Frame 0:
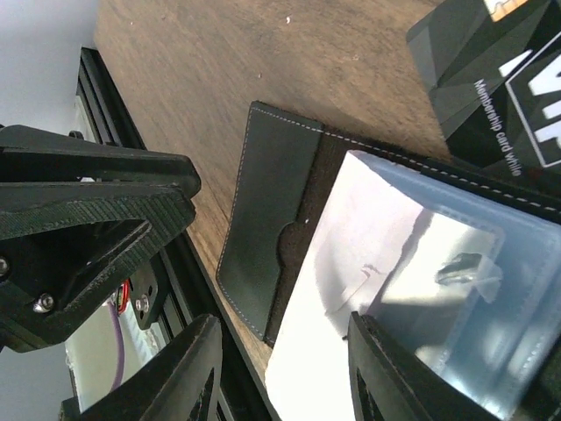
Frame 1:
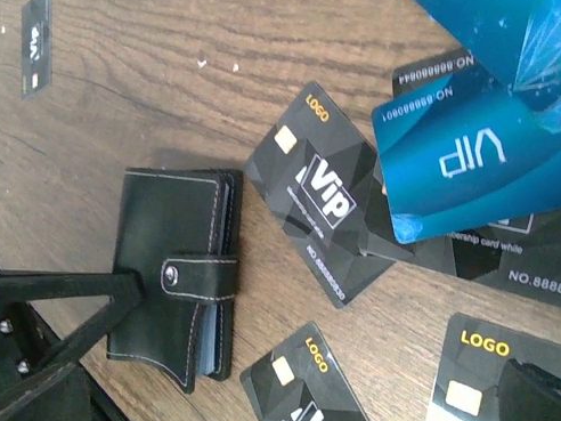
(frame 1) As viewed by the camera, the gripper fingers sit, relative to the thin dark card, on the right.
